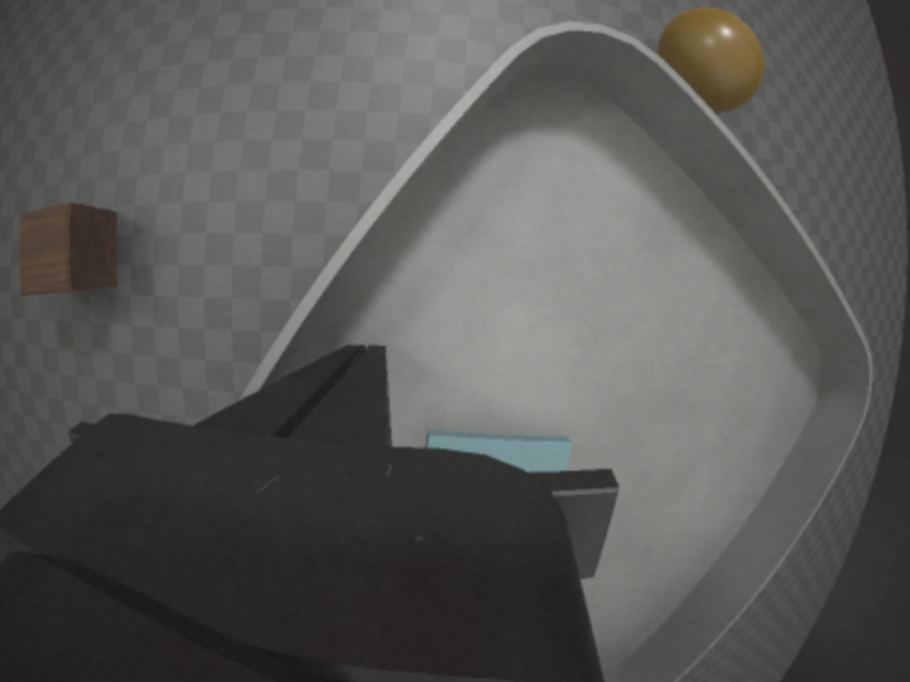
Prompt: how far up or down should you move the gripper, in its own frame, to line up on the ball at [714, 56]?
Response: 103 millimetres up

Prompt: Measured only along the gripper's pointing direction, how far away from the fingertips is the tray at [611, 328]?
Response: Roughly 20 millimetres

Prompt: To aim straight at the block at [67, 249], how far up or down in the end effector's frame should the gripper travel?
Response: 47 millimetres up

